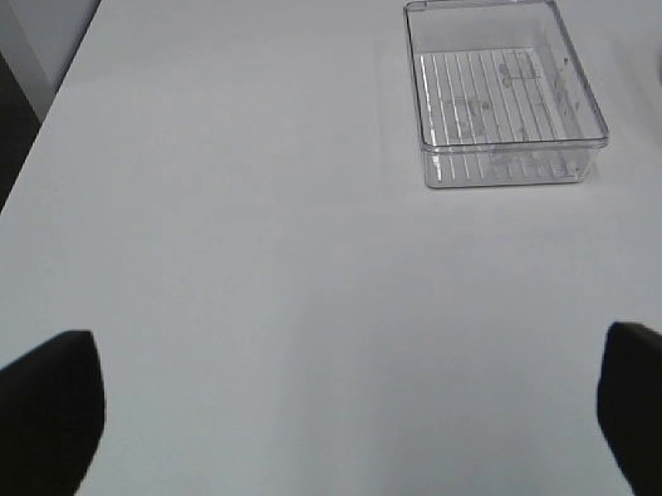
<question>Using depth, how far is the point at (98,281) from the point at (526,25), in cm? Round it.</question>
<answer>43 cm</answer>
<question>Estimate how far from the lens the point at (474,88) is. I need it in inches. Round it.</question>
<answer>21 in</answer>
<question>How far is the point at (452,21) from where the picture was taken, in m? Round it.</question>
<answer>0.56 m</answer>
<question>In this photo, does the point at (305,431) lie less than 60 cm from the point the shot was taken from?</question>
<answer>yes</answer>
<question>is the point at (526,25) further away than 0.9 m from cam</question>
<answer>no</answer>
